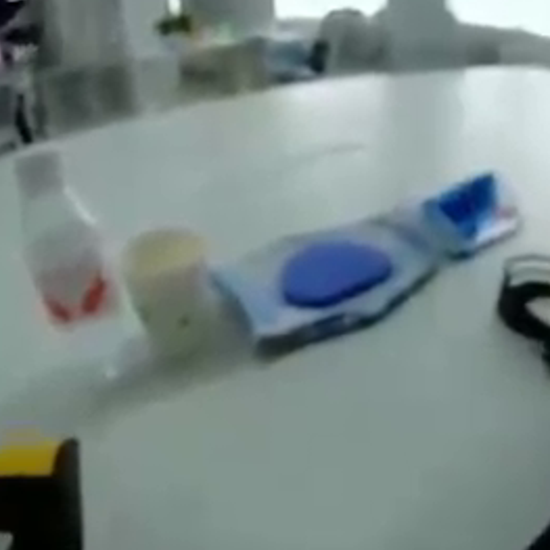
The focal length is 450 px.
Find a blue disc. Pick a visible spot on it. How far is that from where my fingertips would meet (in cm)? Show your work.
Where the fingertips would meet: pixel (317, 430), depth ≈ 12.4 cm
Blue disc: pixel (323, 275), depth ≈ 39.5 cm
Ahead = object depth - fingertip depth = 39.5 - 12.4 = 27.1 cm
Right of the fingertips ≈ 0.0 cm
Down from the fingertips ≈ -3.7 cm
Total distance = √(ahead² + right² + down²) = √(27.1² + 0.0² + (-3.7)²) = 27.4 cm
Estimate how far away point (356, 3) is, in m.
3.496
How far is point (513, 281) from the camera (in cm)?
40.4
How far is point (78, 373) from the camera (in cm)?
30.5
